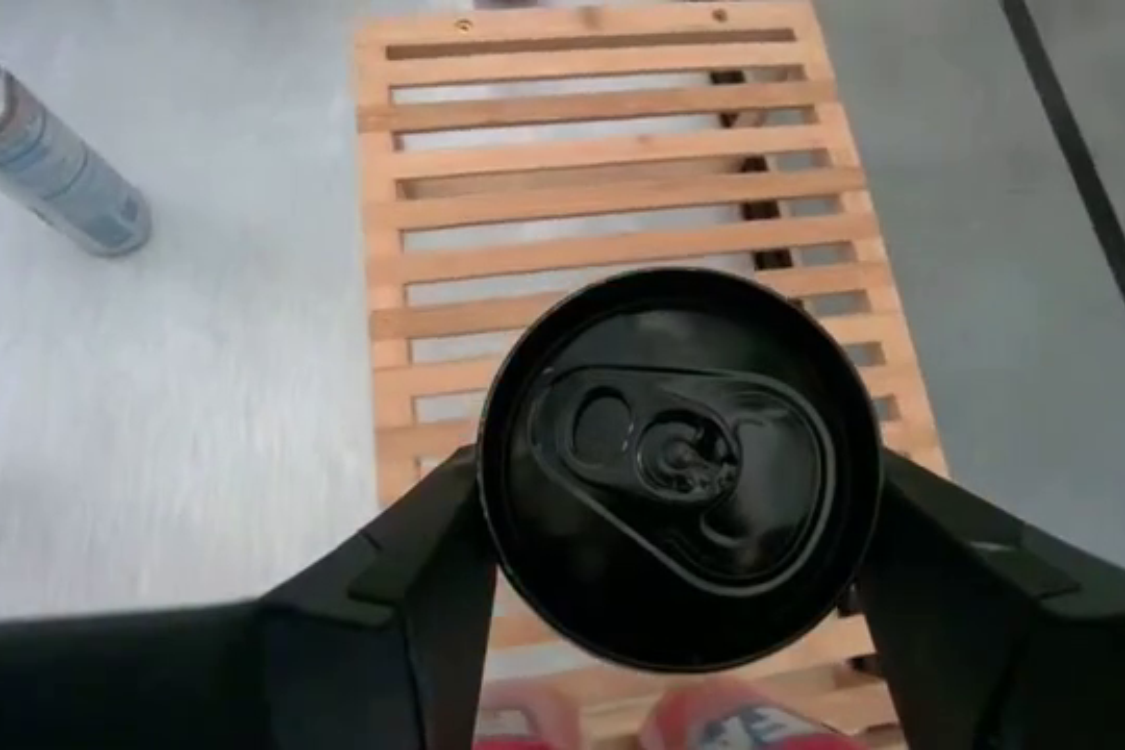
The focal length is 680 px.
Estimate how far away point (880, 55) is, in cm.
156.5
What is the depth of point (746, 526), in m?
0.09
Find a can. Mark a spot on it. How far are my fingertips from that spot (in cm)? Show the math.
Where the fingertips would meet: pixel (667, 491), depth ≈ 10.9 cm
Can: pixel (5, 136), depth ≈ 35.5 cm
Ahead = object depth - fingertip depth = 35.5 - 10.9 = 24.6 cm
Right of the fingertips ≈ -32.7 cm
Down from the fingertips ≈ -14.6 cm
Total distance = √(ahead² + right² + down²) = √(24.6² + (-32.7)² + (-14.6)²) = 43.4 cm
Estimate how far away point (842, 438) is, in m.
0.09
